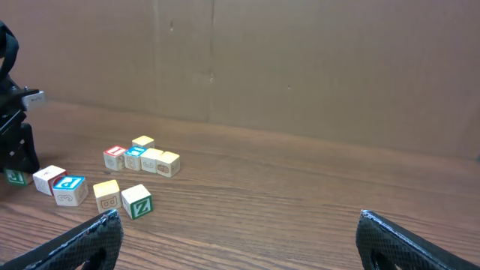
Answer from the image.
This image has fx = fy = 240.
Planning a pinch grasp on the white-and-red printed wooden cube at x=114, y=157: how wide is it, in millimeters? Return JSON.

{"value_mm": 33}

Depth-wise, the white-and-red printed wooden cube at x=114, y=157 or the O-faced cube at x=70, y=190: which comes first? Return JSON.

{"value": "O-faced cube"}

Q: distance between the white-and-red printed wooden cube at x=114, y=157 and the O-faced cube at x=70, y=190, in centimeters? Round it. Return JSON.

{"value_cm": 9}

